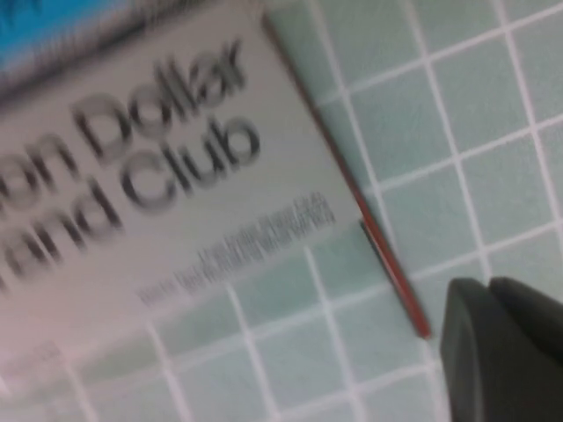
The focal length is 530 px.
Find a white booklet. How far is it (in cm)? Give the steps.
Location: (167, 169)
Edge pixels: (65, 73), (184, 305)
Span in the image = sqrt((184 - 65)^2 + (305 - 73)^2) = 261 px
True span: about 10.4 cm
Depth = focal length * true span / span in the image = 530 * 10.4 / 261 = 21.1 cm
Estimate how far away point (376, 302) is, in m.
0.259
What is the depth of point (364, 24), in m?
0.241
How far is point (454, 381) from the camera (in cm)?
11.1
